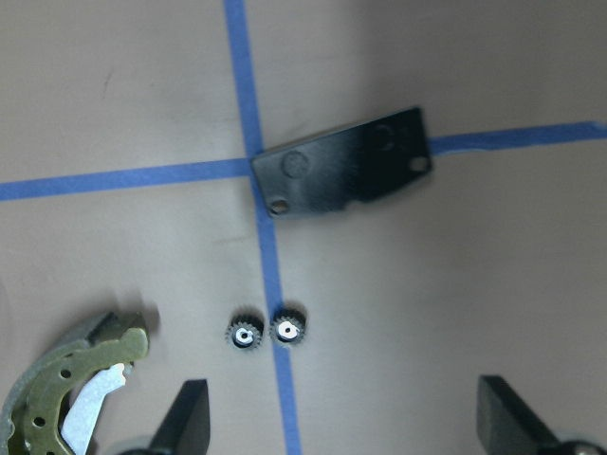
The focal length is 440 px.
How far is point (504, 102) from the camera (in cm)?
22.3
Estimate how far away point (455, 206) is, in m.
0.240
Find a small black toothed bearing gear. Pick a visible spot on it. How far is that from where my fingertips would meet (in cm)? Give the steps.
Where the fingertips would meet: pixel (340, 386), depth ≈ 16.0 cm
Small black toothed bearing gear: pixel (245, 329), depth ≈ 25.8 cm
Forward = object depth - fingertip depth = 25.8 - 16.0 = 9.8 cm
Right of the fingertips ≈ -4.8 cm
Down from the fingertips ≈ 0.1 cm
Straight-line distance = √(forward² + right² + down²) = √(9.8² + (-4.8)² + 0.1²) = 10.9 cm
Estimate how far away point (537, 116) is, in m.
0.225
